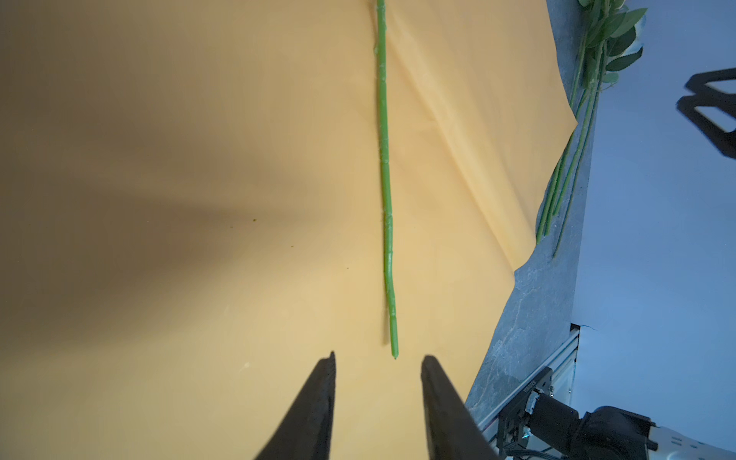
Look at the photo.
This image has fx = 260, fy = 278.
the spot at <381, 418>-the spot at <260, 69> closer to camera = the spot at <260, 69>
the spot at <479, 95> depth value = 10.0 in
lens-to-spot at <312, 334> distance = 6.5 in
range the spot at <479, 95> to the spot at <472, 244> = 5.5 in
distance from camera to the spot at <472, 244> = 10.8 in
